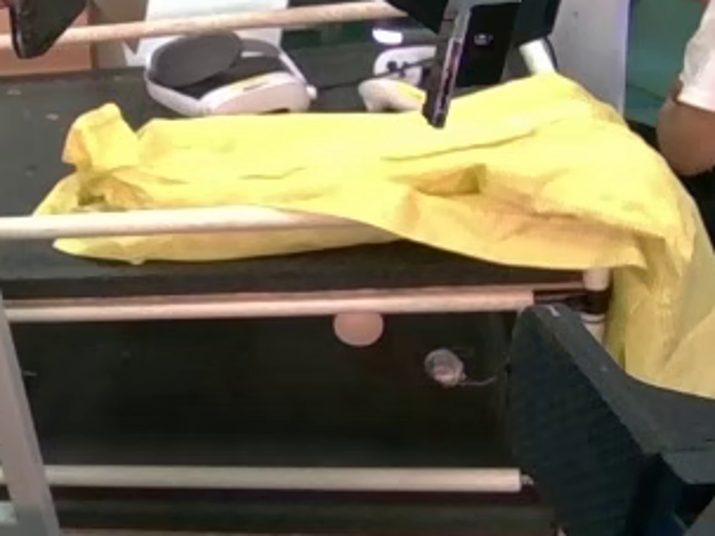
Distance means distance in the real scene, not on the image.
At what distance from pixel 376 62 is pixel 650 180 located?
51.5cm

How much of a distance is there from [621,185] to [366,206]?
0.239m

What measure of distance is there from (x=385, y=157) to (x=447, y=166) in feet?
0.293

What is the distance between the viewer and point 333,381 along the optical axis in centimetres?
150.7

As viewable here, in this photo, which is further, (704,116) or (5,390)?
(704,116)

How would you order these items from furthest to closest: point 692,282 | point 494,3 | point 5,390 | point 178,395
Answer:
point 178,395
point 692,282
point 5,390
point 494,3

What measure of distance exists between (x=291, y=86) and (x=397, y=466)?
51.0cm

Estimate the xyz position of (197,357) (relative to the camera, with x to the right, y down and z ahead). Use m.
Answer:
(-0.240, 0.134, 1.522)

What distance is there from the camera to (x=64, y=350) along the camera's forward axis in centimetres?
150.9

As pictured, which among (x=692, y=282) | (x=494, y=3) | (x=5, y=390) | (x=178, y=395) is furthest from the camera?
(x=178, y=395)

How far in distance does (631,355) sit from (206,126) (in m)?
0.533

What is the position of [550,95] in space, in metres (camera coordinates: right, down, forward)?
(0.218, -0.202, 1.295)

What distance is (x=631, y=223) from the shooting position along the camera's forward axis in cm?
104.7

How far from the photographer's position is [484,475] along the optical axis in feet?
4.293

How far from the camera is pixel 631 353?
1.118 metres

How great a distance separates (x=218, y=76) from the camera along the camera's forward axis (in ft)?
4.623

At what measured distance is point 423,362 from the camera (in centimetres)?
155.5

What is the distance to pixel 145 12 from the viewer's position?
1.923 m

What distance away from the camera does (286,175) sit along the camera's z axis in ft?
3.721

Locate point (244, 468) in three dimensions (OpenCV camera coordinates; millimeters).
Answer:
(-148, 262, 1339)

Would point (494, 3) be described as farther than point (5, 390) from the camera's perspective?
No

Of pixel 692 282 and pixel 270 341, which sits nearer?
pixel 692 282

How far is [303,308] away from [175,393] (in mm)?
423
